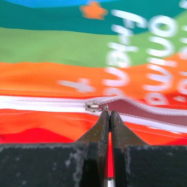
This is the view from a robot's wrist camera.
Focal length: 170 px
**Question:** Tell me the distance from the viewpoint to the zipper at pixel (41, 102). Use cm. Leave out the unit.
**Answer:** 19.1

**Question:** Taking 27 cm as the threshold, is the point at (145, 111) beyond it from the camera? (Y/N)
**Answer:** N

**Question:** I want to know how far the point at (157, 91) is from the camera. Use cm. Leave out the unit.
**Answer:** 17.5

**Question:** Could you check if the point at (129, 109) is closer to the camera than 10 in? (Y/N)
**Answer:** Y

